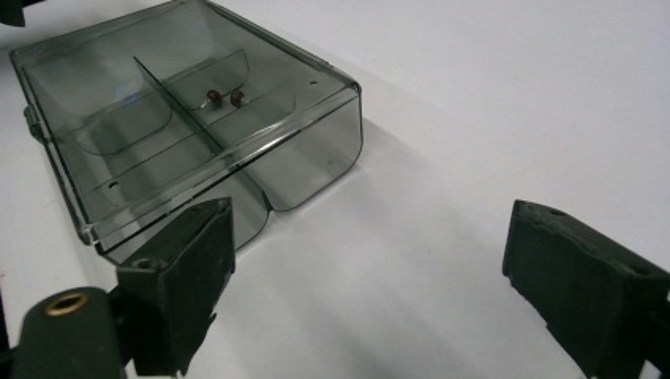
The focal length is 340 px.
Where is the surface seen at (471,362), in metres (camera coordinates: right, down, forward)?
(0.049, 0.062, 0.122)

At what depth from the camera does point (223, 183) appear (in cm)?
13.3

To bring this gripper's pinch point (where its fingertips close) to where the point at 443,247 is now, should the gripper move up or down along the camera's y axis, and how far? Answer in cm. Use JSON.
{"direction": "down", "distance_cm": 1.9}

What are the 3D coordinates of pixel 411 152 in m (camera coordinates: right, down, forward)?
(0.043, -0.021, 0.192)

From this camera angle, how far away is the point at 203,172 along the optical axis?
13.1 centimetres

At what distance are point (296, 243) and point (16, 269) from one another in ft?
0.472

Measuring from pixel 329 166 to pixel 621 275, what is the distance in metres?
0.128

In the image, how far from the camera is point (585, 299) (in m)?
0.068

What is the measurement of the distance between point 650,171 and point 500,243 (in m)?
0.088

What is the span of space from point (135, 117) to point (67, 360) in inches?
9.00

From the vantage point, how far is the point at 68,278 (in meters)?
0.165

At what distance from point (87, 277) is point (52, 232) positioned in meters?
0.044

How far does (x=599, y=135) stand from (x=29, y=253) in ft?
1.013

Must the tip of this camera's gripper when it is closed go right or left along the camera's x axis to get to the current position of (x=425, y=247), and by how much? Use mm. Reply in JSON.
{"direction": "right", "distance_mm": 32}

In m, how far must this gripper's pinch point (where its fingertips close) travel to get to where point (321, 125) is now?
0.054

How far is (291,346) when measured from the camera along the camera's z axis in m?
0.133

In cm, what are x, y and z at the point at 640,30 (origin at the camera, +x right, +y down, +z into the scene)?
(21.6, -11.2, 24.1)

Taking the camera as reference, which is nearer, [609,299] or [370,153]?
[609,299]

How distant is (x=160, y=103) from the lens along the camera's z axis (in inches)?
9.55

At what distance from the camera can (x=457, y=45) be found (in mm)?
257

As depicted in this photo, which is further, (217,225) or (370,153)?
(370,153)

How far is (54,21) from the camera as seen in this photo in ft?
1.258

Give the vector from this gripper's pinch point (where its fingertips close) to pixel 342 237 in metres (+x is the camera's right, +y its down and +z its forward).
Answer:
(-0.005, 0.016, 0.049)

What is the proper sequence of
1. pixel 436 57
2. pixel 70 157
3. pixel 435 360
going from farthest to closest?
pixel 436 57 → pixel 70 157 → pixel 435 360

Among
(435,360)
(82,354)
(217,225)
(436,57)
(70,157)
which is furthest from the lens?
(436,57)

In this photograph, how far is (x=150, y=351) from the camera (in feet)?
0.205
